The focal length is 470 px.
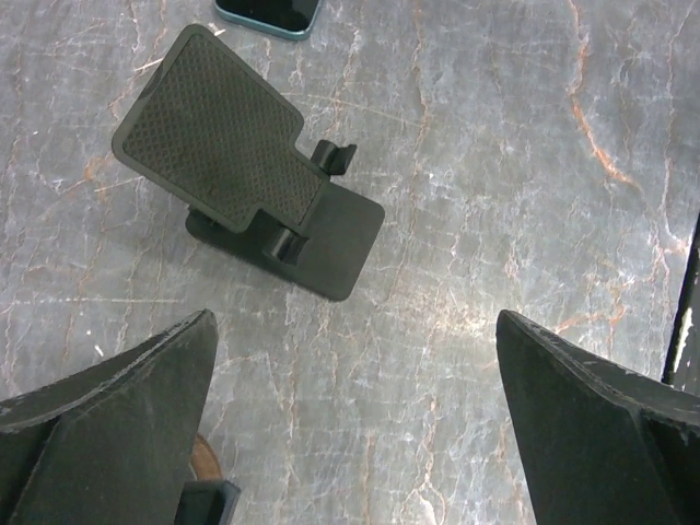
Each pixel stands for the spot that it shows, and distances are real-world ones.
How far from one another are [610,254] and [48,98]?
1.305 feet

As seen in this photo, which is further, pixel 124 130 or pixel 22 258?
pixel 22 258

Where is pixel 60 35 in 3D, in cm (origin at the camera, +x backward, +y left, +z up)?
(-33.1, 19.9, 15.7)

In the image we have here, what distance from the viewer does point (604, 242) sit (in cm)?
32.5

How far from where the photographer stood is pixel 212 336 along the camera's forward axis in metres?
0.14

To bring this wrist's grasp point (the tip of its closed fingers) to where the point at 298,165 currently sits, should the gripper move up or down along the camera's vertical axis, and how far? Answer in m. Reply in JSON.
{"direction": "up", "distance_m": 0.067}

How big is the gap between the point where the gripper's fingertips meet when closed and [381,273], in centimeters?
16.3

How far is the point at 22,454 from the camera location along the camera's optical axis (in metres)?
0.07

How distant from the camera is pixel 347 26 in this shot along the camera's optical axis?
34.6cm

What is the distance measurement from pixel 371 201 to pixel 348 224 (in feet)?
0.07

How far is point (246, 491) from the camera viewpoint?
0.921ft

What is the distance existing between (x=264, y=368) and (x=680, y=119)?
1.161 ft

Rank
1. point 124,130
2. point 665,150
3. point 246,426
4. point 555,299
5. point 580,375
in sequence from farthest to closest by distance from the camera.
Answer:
point 665,150 → point 555,299 → point 246,426 → point 124,130 → point 580,375

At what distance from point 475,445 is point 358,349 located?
0.10 m

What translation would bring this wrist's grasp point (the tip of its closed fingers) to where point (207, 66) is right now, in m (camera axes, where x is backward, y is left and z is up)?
(-0.055, 0.064, 0.103)

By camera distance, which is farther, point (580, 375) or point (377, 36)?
point (377, 36)

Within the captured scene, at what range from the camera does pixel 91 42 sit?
33.1cm

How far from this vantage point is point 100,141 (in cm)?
31.7

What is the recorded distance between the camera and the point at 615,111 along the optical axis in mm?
346

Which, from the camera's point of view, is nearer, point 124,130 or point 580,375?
point 580,375

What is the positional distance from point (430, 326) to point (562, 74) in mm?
216

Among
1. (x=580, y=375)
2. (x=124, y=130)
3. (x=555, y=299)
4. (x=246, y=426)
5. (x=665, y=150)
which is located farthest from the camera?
(x=665, y=150)

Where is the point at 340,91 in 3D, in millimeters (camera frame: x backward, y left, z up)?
(-335, 6, 121)

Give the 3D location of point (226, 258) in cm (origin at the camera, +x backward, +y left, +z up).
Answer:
(-30.7, 7.9, 0.2)

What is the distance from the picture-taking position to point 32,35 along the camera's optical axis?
329 mm

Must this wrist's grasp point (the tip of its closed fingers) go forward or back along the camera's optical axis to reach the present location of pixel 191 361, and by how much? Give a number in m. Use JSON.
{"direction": "back", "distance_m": 0.022}

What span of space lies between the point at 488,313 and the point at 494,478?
0.338 feet
